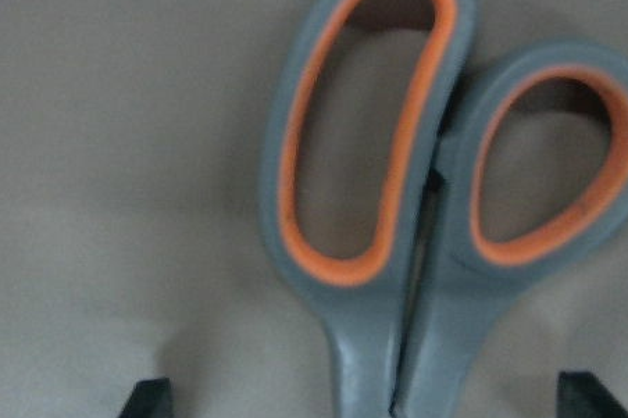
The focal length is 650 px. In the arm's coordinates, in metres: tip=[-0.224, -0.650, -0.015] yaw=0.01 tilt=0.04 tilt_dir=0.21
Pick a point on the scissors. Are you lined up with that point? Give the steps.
Scissors: pixel (398, 367)
Going straight down, the gripper lands at: (360, 390)
Offset right in the picture ≈ 0.006 m
Offset up in the picture ≈ 0.014 m
Picture right, in the arm's axes = (cos(yaw), sin(yaw)) = (cos(0.01), sin(0.01)) = (1.000, 0.010)
Picture up, in the arm's axes = (-sin(yaw), cos(yaw)) = (-0.010, 1.000)
Move = offset right × picture right + offset up × picture up = 0.006 × (1.000, 0.010) + 0.014 × (-0.010, 1.000) = (0.006, 0.014) m
Target = tip + move = (-0.224, -0.650) + (0.006, 0.014) = (-0.218, -0.636) m
Length of the move = √(0.006² + 0.014²) = 0.015 m
Lined up (within 0.02 m)? 0.015 < 0.02, so yes
